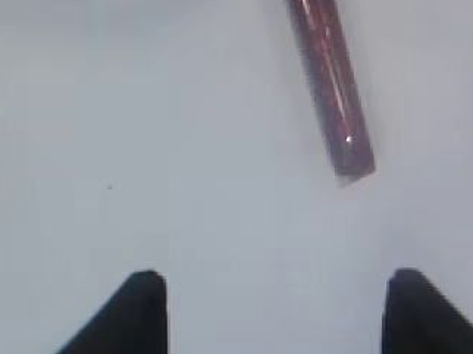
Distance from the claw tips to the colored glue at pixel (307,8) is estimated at 123 mm.
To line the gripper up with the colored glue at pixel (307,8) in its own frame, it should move 11 mm to the right and 28 mm up.
